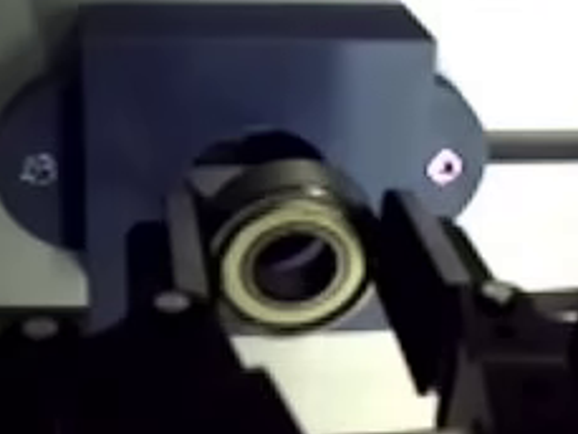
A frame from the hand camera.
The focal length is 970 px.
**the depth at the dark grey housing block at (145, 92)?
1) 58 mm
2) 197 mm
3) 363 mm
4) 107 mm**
2)

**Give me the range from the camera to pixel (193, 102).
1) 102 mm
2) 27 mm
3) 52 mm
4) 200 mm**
4)

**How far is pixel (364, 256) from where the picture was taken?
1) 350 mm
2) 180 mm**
2)

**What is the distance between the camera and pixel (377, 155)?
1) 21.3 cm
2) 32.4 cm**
1)

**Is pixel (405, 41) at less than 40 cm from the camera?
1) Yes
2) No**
1)

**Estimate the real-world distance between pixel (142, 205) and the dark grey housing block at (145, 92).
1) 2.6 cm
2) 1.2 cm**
1)

